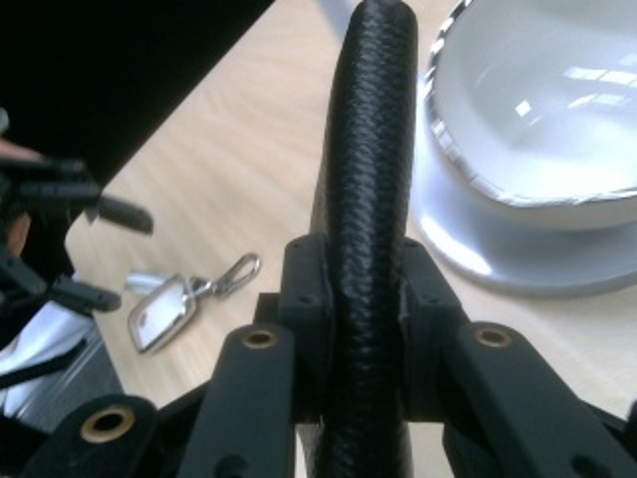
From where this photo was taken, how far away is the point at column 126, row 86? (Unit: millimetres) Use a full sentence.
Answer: From where the picture was taken, the point at column 126, row 86 is about 696 mm away.
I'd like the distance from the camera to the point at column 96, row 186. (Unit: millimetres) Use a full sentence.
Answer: The point at column 96, row 186 lies at roughly 301 mm from the camera.
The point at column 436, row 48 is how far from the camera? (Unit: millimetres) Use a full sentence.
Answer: Measured from the camera, the point at column 436, row 48 is 217 mm away.
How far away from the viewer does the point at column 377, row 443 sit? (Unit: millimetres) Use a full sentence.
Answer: The distance between the camera and the point at column 377, row 443 comes out to 78 mm.
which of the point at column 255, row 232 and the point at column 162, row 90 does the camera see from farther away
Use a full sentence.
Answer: Between the point at column 255, row 232 and the point at column 162, row 90, the object deeper in the scene is the point at column 162, row 90.
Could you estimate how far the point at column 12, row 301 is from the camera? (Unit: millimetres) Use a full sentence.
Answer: From the lens, the point at column 12, row 301 is about 259 mm away.
